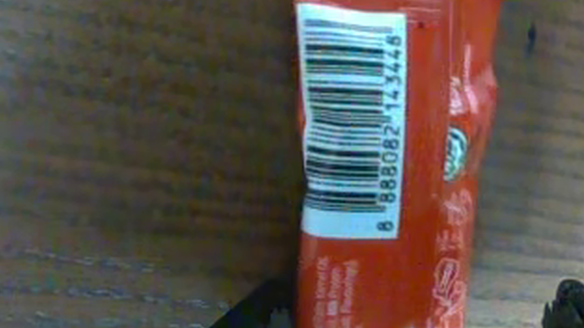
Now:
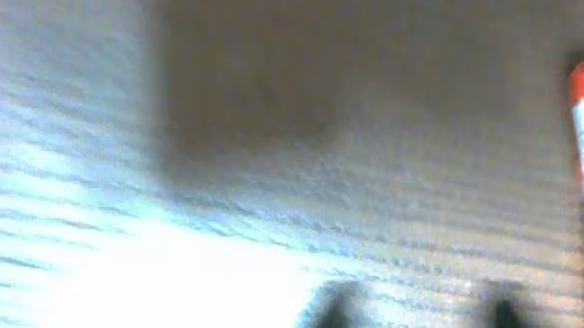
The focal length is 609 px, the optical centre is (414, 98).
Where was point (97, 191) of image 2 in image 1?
out of view
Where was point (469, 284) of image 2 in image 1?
hidden
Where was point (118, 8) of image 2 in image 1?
out of view
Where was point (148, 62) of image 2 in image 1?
out of view
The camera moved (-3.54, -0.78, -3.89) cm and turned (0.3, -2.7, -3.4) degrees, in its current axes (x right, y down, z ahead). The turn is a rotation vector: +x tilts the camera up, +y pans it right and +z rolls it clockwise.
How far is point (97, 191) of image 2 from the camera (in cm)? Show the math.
Match in image 1: out of view, so can't triangulate
Depth by eye ≈ 11.4 cm
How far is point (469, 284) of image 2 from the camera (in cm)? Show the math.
Match in image 1: hidden, so can't triangulate
Depth by eye ≈ 13.9 cm
